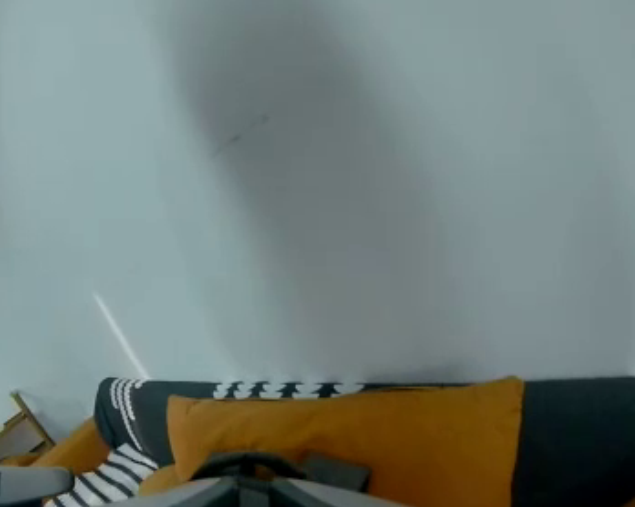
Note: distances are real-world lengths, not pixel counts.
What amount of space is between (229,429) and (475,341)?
0.337m

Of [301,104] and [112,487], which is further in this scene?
[112,487]

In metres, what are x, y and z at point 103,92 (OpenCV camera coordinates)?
(-0.362, -0.330, 0.405)

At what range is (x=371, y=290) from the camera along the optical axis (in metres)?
0.343

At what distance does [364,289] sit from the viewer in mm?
347

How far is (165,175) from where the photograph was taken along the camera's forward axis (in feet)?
1.352

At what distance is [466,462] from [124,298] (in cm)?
71.9

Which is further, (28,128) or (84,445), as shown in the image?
(84,445)

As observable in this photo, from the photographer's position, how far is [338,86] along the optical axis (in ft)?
0.979

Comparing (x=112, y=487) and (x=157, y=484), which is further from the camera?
(x=112, y=487)

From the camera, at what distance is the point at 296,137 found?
33.0 centimetres

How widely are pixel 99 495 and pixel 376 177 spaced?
3.813 ft

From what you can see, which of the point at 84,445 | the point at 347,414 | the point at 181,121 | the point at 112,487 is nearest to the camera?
the point at 347,414

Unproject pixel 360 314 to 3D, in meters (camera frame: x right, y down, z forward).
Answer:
(0.057, 0.076, 0.356)

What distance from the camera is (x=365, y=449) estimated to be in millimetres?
231

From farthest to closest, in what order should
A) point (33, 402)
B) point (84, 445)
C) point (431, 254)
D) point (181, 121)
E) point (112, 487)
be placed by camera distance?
point (33, 402), point (84, 445), point (112, 487), point (181, 121), point (431, 254)

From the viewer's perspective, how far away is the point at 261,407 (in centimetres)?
32.6

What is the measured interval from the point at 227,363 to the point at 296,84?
0.468 m

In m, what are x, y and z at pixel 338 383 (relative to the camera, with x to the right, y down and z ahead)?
(0.038, 0.191, 0.387)

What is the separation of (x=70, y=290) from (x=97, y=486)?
0.729 metres

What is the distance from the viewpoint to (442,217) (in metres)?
0.297

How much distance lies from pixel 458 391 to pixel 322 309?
0.642 ft

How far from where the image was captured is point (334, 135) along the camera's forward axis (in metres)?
0.315
